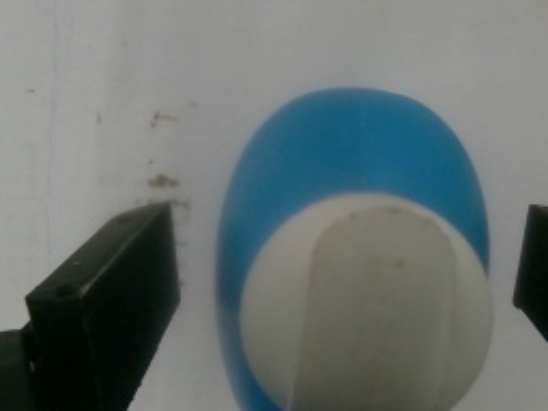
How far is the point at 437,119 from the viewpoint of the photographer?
23.3 centimetres

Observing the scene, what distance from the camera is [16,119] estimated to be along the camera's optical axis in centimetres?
25.7

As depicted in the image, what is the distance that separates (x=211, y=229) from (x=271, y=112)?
0.069 metres

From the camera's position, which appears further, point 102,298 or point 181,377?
point 181,377

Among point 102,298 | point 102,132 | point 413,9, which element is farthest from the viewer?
point 102,132

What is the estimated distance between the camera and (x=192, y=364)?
25.9 centimetres

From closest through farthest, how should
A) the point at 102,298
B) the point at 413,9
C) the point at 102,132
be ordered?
the point at 102,298, the point at 413,9, the point at 102,132

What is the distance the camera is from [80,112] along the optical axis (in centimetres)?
25.3

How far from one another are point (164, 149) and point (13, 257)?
4.08 inches

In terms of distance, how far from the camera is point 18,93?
25.5 cm

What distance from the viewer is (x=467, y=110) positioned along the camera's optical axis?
0.234m

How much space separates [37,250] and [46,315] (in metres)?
0.214

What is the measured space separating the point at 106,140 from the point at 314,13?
12.7 centimetres

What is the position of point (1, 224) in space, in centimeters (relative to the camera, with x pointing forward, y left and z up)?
(26.2, 14.8, -1.1)

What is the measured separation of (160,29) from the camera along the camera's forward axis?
24.5 cm

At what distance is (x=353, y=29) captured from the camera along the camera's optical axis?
23.6cm

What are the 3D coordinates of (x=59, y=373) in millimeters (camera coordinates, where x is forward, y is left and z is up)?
(73, 33, -26)

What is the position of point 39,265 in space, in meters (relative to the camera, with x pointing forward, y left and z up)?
(0.262, 0.128, -0.033)

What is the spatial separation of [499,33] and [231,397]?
23.8 cm

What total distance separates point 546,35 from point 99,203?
9.72 inches

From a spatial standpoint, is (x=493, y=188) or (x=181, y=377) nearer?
(x=493, y=188)

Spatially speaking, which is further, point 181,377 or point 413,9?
point 181,377

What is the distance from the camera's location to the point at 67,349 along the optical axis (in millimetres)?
72
